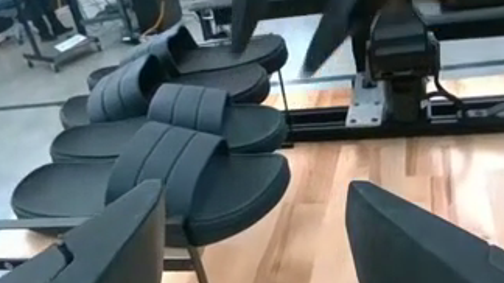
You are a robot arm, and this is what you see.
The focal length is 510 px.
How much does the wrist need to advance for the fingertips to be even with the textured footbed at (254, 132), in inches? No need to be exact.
~13 inches
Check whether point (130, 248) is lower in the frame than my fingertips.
yes
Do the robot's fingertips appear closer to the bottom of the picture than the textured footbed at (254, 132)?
yes
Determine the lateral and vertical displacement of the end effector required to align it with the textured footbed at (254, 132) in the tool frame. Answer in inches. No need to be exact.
1 inch right and 4 inches down
